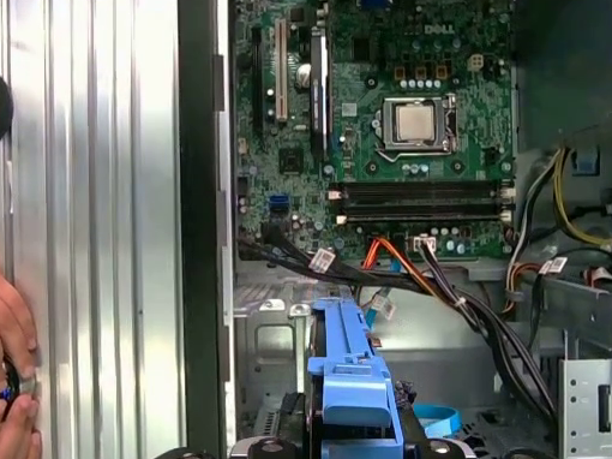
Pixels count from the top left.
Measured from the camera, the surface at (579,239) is 37.7 centimeters away.
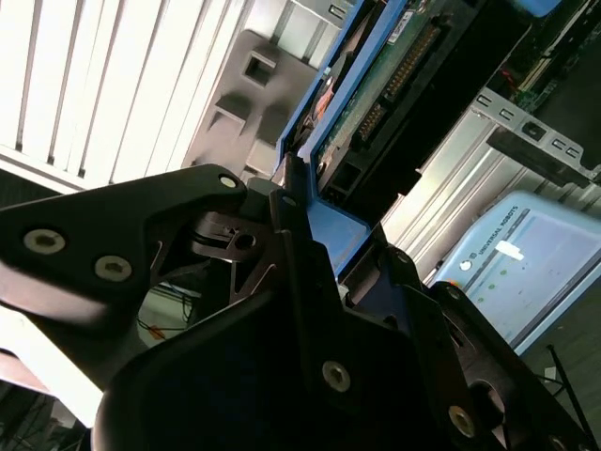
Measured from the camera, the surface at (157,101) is 44.2 centimeters away.
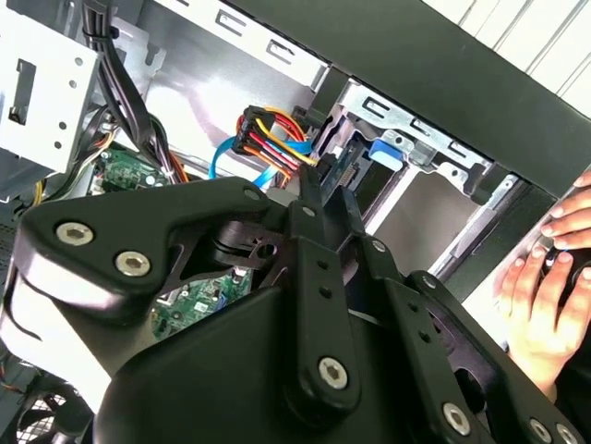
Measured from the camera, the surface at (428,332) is 8.8 centimeters away.
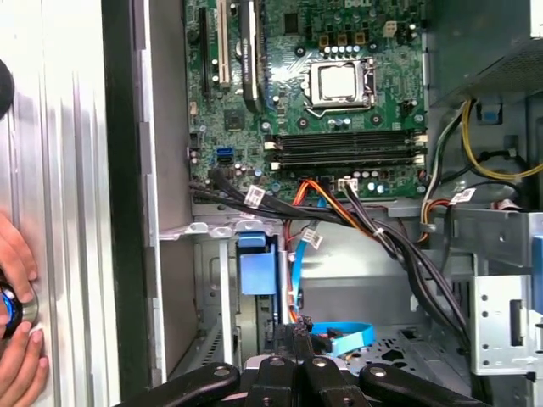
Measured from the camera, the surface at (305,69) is 34.9 centimeters away.
